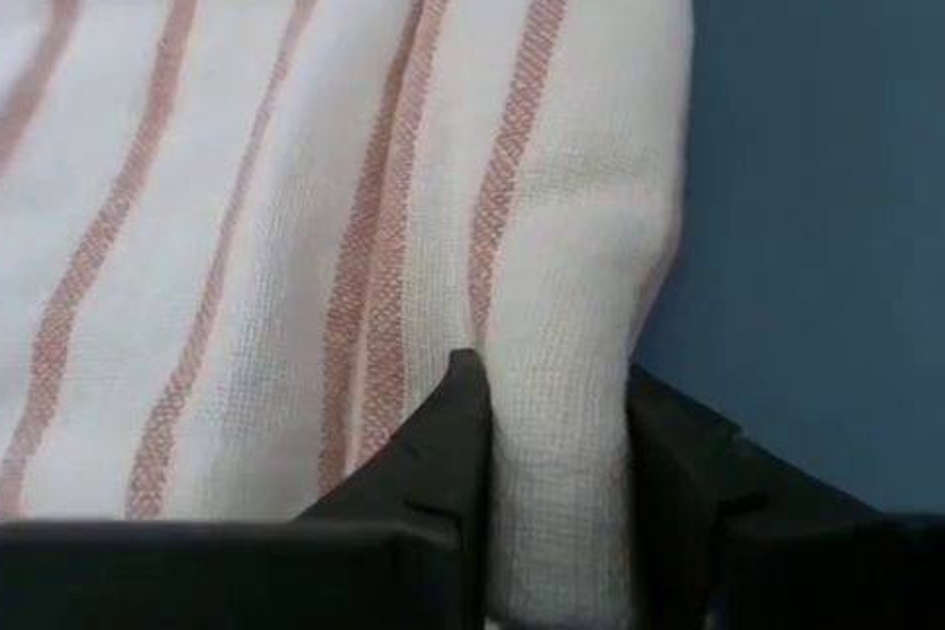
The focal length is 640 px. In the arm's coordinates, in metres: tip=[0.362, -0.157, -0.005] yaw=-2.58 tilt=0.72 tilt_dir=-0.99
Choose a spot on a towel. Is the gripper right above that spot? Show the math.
Towel: pixel (263, 157)
Going straight down, the gripper lands at: (538, 395)
Offset right in the image ~ -0.053 m
Offset up in the image ~ 0.047 m
Image right, in the arm's axes = (cos(yaw), sin(yaw)) = (cos(-2.58), sin(-2.58)) = (-0.846, -0.533)
Image up, in the arm's axes = (-sin(yaw), cos(yaw)) = (0.533, -0.846)
Move = offset right * image right + offset up * image up = -0.053 * (-0.846, -0.533) + 0.047 * (0.533, -0.846) = (0.070, -0.012) m
Goal = tip + move = (0.362, -0.157) + (0.070, -0.012) = (0.432, -0.169) m
Distance to move = sqrt(0.070**2 + (-0.012)**2) = 0.071 m
Lined up (within 0.02 m)? 0.071 >= 0.02, so no
